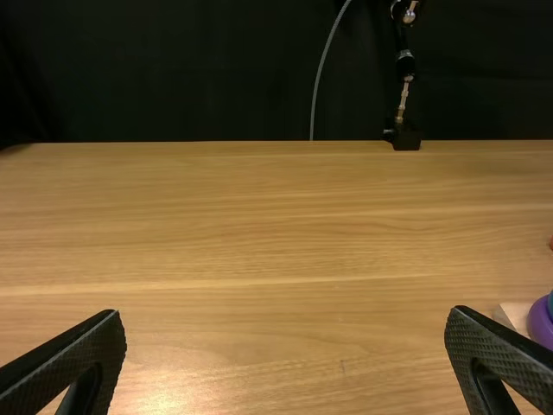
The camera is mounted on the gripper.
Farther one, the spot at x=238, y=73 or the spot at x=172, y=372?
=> the spot at x=238, y=73
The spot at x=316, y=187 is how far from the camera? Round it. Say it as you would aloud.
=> forty-seven centimetres
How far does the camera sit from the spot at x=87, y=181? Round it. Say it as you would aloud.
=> forty-seven centimetres
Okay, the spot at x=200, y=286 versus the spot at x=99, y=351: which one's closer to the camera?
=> the spot at x=99, y=351
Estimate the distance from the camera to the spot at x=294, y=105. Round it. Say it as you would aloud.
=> sixty-seven centimetres
